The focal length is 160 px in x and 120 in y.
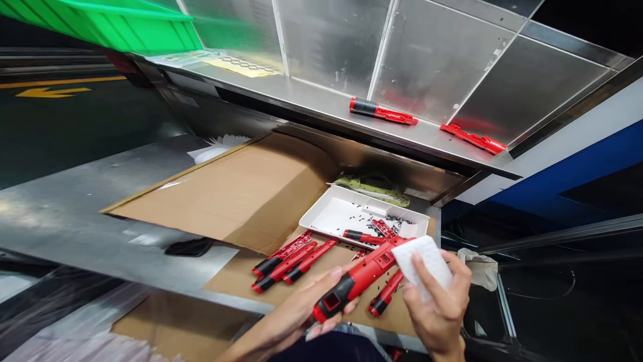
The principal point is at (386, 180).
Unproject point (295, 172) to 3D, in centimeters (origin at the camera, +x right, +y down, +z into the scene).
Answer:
(-28.1, -3.2, 50.3)

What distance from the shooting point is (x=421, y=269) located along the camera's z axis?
0.206 metres

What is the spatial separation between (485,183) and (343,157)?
552 millimetres

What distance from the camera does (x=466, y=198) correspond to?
2.226 ft

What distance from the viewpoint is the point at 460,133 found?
41.1 cm

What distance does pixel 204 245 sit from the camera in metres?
0.422

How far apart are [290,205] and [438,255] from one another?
0.447 m

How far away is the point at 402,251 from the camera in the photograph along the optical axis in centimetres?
21.6

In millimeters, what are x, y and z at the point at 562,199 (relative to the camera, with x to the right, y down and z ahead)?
(668, 100, 624)

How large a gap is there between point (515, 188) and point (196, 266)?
99.3 centimetres

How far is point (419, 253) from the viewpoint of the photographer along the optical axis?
0.221 metres

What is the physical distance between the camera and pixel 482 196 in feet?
2.175

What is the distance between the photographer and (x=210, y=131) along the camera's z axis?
646 mm

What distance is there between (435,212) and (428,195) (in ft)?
0.326

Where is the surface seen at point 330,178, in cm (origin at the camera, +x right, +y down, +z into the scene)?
(-23.5, -0.6, 67.6)

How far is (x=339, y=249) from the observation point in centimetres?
50.0
